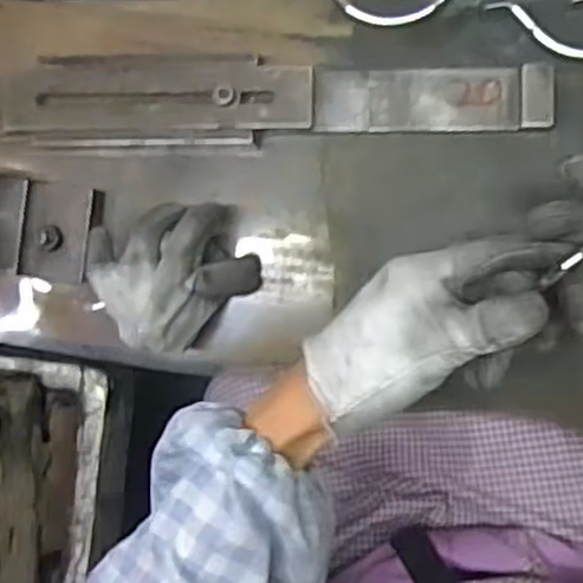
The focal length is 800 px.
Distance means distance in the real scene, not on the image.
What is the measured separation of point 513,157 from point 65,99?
0.963 feet

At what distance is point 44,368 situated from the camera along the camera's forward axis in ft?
2.343

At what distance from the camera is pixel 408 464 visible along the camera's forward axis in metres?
0.601

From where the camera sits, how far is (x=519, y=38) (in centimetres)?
49.6

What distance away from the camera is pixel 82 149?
0.535 metres

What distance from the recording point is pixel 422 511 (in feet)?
1.903

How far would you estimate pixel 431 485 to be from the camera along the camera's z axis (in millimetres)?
590

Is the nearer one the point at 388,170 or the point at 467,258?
the point at 467,258

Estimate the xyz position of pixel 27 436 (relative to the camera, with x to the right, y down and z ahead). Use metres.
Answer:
(-0.208, 0.115, 0.652)

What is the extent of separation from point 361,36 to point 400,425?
0.945ft

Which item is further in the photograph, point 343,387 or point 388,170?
point 388,170

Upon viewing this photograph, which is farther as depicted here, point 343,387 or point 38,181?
point 38,181

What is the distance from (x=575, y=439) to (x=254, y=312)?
9.60 inches

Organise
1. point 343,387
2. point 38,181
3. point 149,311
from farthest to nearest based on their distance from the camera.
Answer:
1. point 38,181
2. point 149,311
3. point 343,387

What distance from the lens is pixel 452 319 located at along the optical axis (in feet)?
1.133

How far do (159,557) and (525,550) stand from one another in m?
0.264

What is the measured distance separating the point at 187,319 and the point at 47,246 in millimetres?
105

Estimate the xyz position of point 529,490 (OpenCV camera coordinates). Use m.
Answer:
(0.168, 0.140, 0.555)

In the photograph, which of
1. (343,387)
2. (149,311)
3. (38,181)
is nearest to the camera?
(343,387)

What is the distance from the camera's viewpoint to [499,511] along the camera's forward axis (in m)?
0.560

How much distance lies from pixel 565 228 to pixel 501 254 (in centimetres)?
3.5

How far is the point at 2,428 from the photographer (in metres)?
0.614

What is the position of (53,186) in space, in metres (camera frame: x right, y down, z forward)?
(-0.155, -0.069, 0.535)
